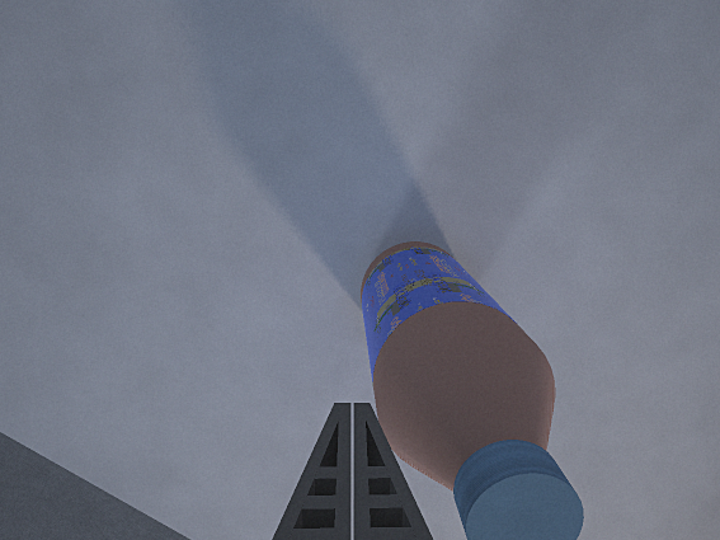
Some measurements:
Please give distance of the spot at pixel column 427, row 389 from the bottle located at column 467, row 404. Answer in mm. approximately 15 mm
Camera-to-spot at pixel column 582, row 250 range? Answer in mm. approximately 287 mm
Where along the depth axis is the bottle located at column 467, row 404, counting from the camera? Answer in mm. approximately 139 mm
I'd like the distance from the camera to the spot at pixel column 688, row 407. Answer in mm. approximately 322 mm
Depth to the spot at pixel column 523, row 253, please. Answer in mm. approximately 286 mm
So how far away from us is the spot at pixel column 97, row 496 in this picture? Answer in mm. approximately 1386 mm
